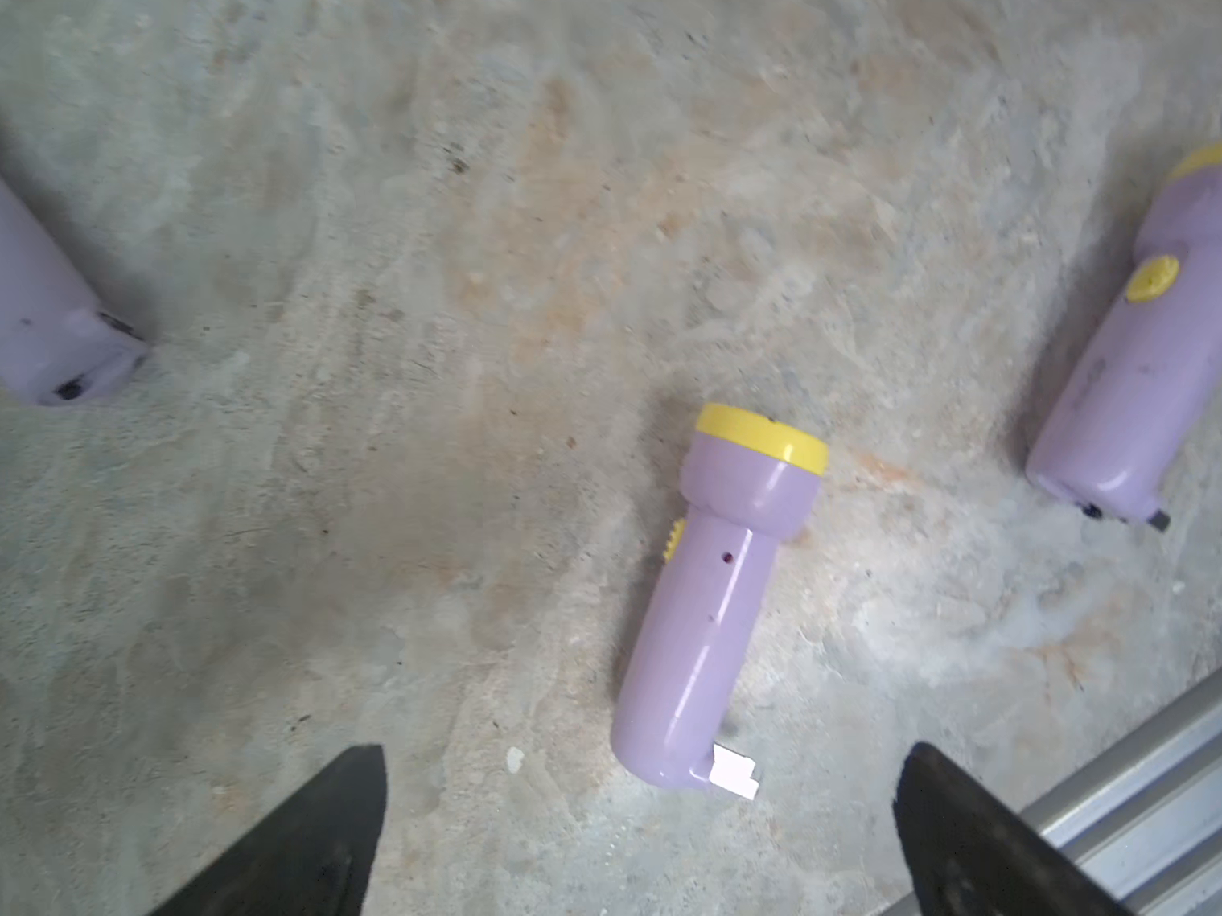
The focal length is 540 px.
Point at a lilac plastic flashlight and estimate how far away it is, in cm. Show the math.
Position in the image: (756, 465)
Opposite edges: (678, 787), (758, 414)
Apparent size = √((758 − 678)² + (787 − 414)²) = 381 px
True size ≈ 11.8 cm
Distance from the camera = focal length × true size ÷ apparent size = 540 × 11.8 ÷ 381 = 16.7 cm
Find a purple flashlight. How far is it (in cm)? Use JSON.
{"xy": [16, 274], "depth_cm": 17.3}
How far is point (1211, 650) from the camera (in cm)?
21.6
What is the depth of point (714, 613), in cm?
17.6
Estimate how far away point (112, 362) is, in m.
0.191
